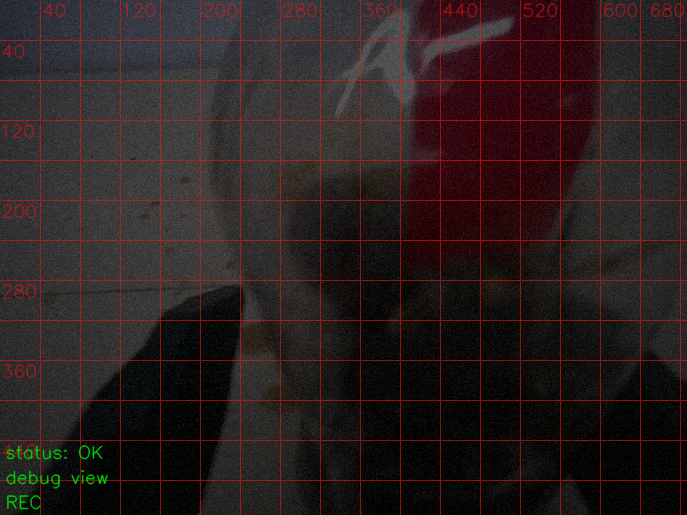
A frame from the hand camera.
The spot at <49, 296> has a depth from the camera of 20 cm.
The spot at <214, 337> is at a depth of 8 cm.
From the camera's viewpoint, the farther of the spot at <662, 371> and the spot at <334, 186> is the spot at <334, 186>.
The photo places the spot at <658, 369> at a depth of 7 cm.
